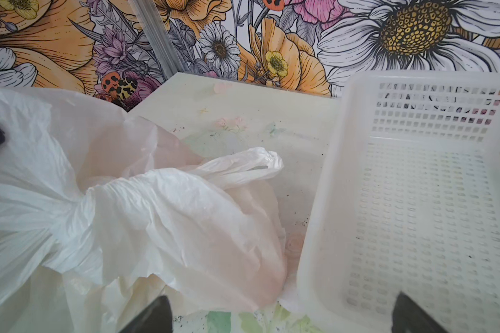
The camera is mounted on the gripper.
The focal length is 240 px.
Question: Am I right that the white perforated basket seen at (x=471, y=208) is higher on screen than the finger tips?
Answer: Yes.

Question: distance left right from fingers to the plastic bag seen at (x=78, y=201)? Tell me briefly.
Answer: Something like 147 mm to the left.

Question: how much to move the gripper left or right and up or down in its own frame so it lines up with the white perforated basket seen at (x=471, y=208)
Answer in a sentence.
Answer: Go 260 mm to the right and 99 mm down.

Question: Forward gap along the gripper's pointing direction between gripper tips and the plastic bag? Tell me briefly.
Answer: About 88 mm, forward only.

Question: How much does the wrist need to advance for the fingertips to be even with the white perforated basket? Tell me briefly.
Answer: Close to 203 mm.

